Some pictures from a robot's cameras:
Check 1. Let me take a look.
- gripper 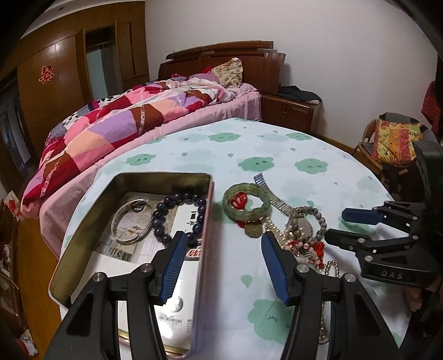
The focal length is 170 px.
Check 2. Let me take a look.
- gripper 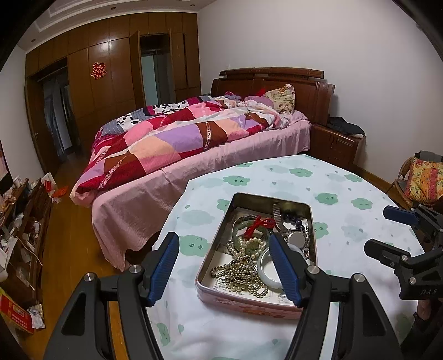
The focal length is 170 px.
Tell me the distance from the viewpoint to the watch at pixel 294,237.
0.247 metres
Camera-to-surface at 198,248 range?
0.263 metres
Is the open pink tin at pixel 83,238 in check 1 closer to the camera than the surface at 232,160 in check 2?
yep
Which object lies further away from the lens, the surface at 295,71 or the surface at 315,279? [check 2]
the surface at 295,71
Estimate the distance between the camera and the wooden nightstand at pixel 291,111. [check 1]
1.320 metres
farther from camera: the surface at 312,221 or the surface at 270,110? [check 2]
the surface at 270,110
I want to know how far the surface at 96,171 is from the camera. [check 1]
0.601 metres
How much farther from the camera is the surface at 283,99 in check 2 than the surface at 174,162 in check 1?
1.242 metres
